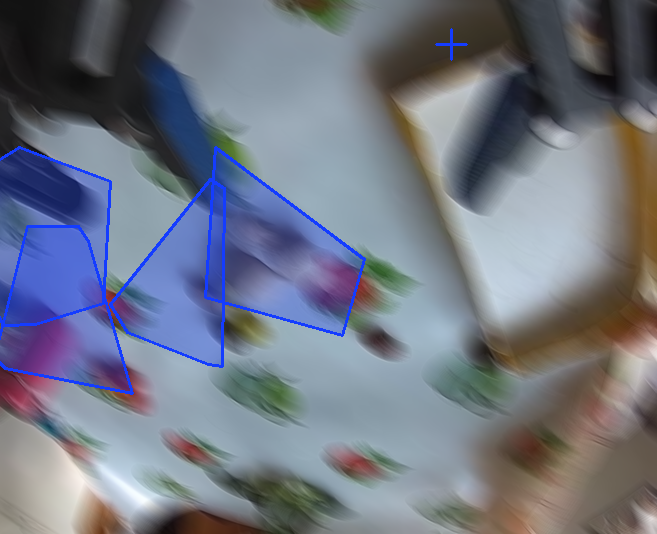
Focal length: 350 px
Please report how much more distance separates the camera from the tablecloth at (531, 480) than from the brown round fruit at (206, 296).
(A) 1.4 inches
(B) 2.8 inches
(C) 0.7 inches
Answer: B
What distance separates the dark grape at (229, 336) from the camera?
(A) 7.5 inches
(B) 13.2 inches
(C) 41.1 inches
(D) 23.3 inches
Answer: B
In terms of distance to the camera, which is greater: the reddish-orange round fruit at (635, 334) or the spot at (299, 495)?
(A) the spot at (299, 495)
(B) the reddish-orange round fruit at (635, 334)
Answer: A
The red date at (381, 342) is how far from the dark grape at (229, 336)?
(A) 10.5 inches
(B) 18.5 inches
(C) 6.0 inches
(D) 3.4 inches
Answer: C
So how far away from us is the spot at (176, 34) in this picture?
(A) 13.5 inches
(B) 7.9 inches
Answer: B
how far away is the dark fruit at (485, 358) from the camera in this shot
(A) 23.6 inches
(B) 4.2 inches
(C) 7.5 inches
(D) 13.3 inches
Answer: D
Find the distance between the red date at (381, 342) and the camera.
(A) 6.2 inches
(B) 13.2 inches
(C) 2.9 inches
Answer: B
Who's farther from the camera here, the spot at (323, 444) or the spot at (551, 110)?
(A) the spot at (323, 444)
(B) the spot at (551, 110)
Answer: A
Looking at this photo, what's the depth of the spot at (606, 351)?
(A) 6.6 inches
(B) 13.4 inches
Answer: B
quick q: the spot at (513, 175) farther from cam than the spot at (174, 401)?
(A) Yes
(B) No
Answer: B
